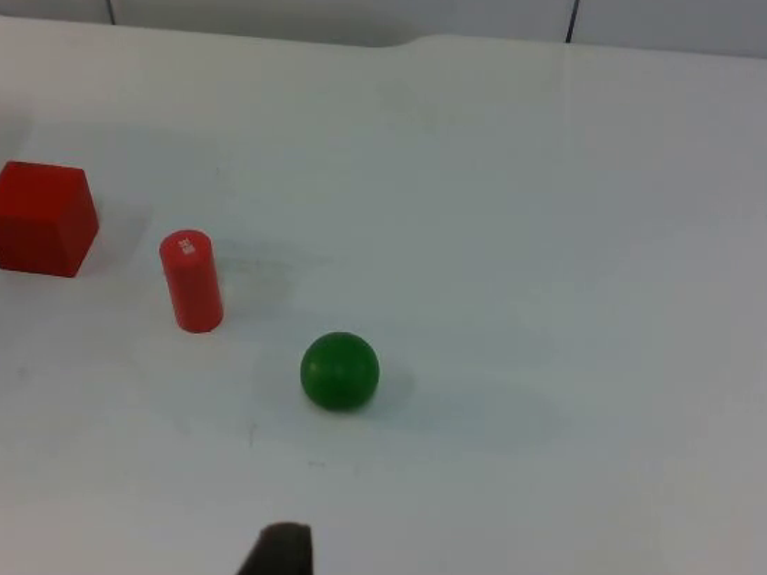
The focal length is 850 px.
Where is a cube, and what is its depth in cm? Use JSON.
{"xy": [38, 219], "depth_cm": 50.4}
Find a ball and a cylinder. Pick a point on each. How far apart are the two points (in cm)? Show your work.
Ball: pixel (340, 370), depth: about 45.1 cm
Cylinder: pixel (193, 281), depth: about 47.7 cm
Offset across the image: about 9.6 cm
Depth offset = 47.7 - 45.1 = 2.6 cm
Distance = sqrt(offset across the image^2 + depth offset^2) = sqrt(9.6^2 + 2.6^2) = 9.9 cm
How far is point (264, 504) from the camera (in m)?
0.435
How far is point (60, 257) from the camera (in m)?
0.527
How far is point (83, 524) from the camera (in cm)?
42.8
